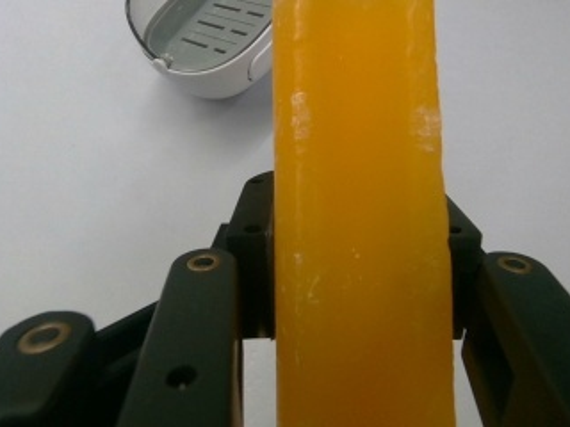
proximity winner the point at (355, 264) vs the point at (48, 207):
The point at (355, 264)
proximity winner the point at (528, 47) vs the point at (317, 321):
The point at (317, 321)
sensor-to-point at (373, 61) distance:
7.6 cm
